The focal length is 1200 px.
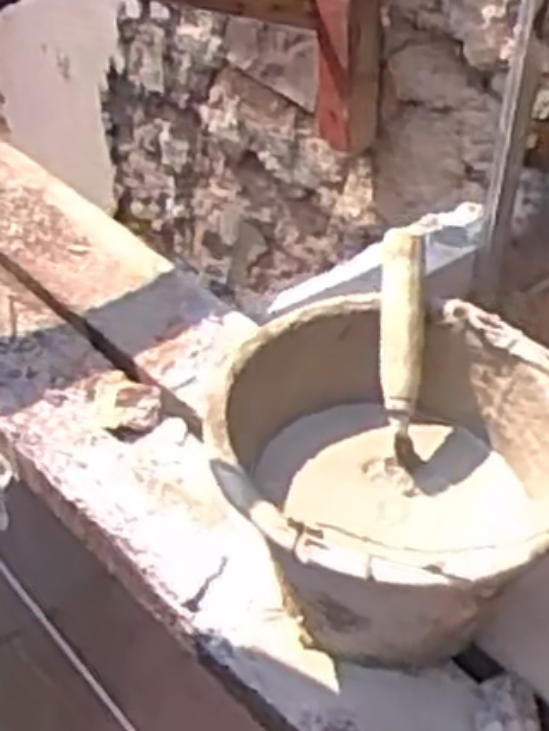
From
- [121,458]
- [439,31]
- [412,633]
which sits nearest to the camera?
[412,633]

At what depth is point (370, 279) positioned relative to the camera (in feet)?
4.179

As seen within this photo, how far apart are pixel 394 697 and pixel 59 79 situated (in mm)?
1524

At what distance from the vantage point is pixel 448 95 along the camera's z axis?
136.1 centimetres

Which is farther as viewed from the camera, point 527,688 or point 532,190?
point 532,190

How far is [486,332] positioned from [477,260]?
1.721ft

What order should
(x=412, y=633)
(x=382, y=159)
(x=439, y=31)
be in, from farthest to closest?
(x=382, y=159)
(x=439, y=31)
(x=412, y=633)

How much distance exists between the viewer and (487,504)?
0.871 metres

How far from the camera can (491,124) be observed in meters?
1.351

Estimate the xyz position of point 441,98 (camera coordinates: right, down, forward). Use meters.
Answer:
(0.193, -0.307, 1.366)

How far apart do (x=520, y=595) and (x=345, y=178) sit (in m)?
0.820

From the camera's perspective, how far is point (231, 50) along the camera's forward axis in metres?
1.642

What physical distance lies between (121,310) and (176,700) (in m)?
0.364

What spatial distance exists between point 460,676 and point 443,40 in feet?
2.458

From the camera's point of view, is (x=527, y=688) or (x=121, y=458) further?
(x=121, y=458)

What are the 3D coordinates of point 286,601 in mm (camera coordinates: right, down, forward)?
(8, 167, 887)

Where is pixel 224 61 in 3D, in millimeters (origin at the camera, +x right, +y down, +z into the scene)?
(-72, -440, 1704)

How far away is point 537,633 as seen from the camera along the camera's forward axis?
87.0 centimetres

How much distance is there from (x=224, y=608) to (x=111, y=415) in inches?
8.40

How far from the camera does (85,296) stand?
1.165m

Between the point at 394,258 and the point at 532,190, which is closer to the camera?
the point at 394,258

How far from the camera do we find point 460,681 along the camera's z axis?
0.888 metres

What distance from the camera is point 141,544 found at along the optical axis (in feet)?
3.073
